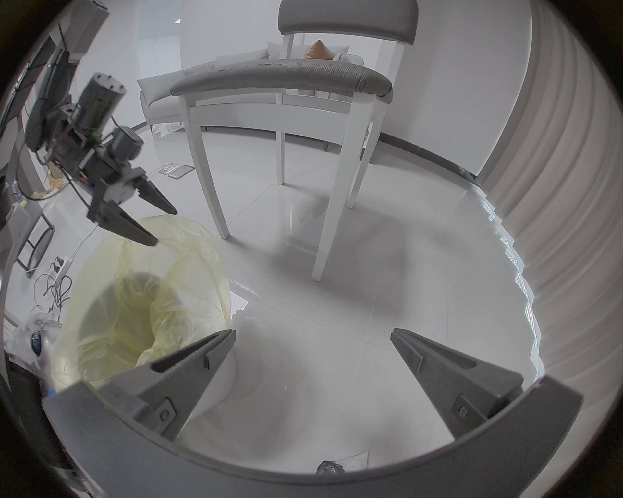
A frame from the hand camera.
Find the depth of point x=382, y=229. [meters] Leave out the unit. 0.620
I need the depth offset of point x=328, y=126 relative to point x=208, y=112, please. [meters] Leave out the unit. -0.033
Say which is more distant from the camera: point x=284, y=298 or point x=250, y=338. point x=284, y=298
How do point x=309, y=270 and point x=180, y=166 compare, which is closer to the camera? point x=309, y=270
